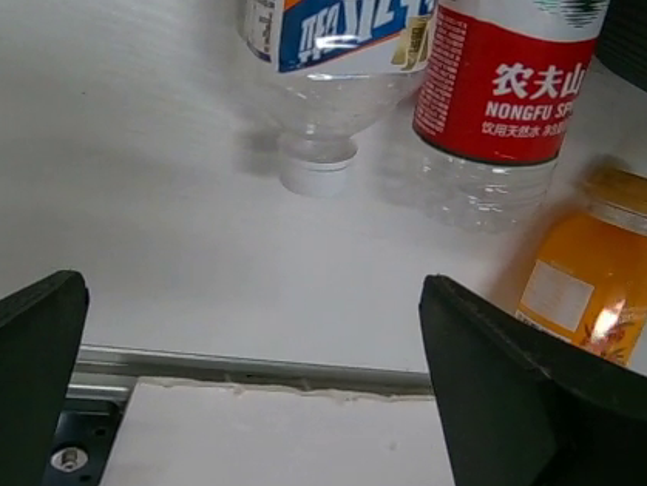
what is distance between the spot at pixel (144, 459) and the spot at pixel (488, 247)
Report lengths in centimetres. Digits only. 23.9
At what distance from the camera does the spot at pixel (144, 459) appear? Report lengths in centimetres. Digits only. 36.1
Which sits in front relative to the camera, the spot at pixel (399, 50) or the spot at pixel (62, 459)? spot at pixel (399, 50)
How far away does the spot at pixel (488, 247) sit from the point where this was shot? Report lengths in centimetres. Digits only. 35.8
Which of these is closer to the viewer: the spot at pixel (473, 378) or the spot at pixel (354, 243)? spot at pixel (473, 378)
What's the length of the vector from the spot at pixel (354, 243) to the spot at pixel (62, 459)? Report lengths in centimetres. Digits only. 20.5
Looking at this photo, what's the depth of the spot at pixel (606, 401)? Report lengths in centimetres. Digits only. 7.6
